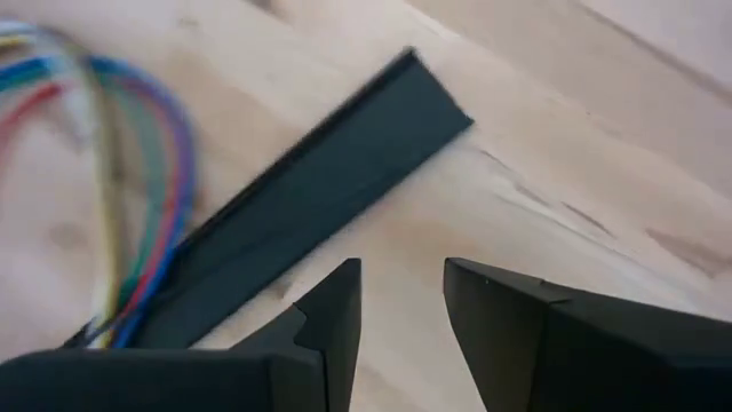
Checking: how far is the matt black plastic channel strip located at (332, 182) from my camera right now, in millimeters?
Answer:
206
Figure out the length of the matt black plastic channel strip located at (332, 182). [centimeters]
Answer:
23.9
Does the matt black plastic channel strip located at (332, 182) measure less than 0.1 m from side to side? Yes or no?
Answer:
Yes
